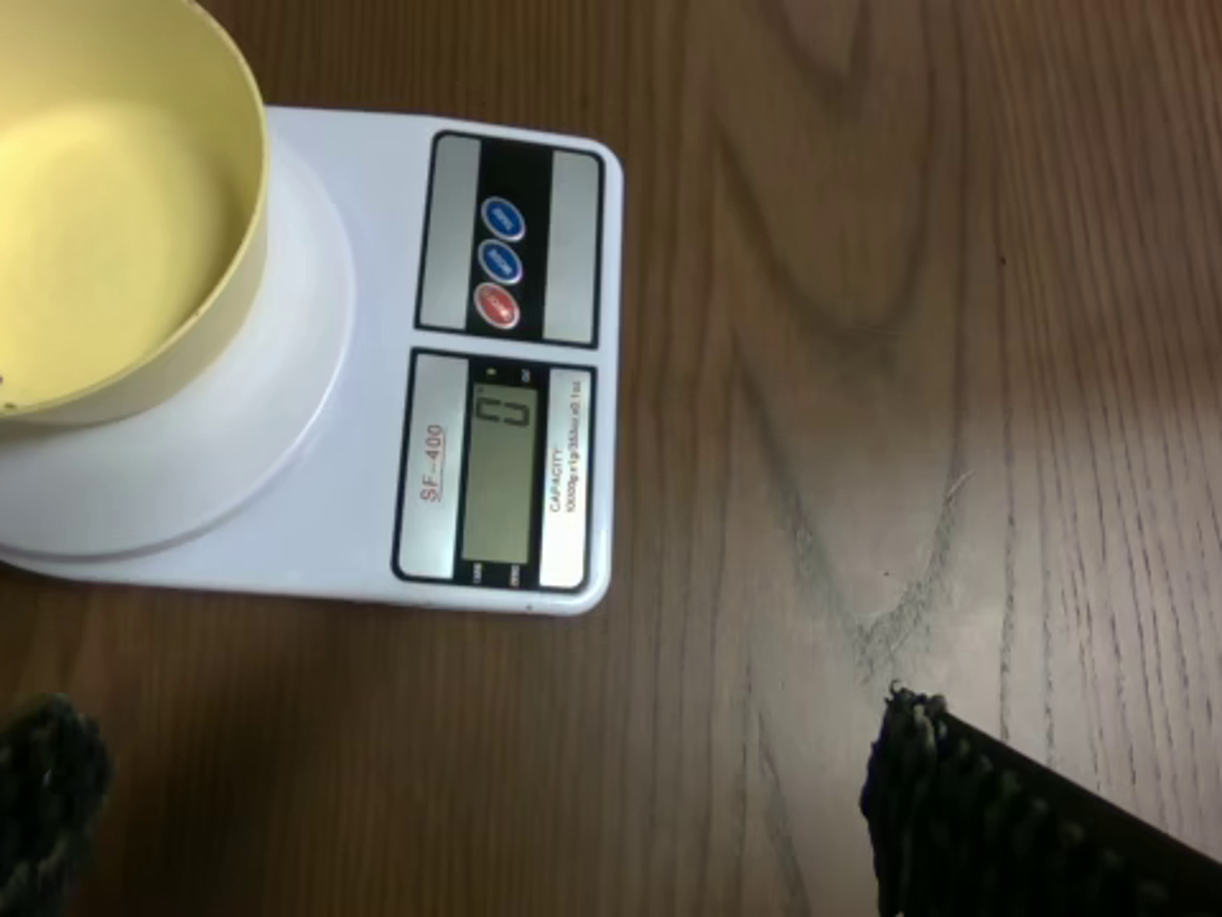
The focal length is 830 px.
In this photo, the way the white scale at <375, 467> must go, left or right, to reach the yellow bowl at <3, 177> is left.
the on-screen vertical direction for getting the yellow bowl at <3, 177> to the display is down
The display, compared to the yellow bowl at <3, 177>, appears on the right side in the image.
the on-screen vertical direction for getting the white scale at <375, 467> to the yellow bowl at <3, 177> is up
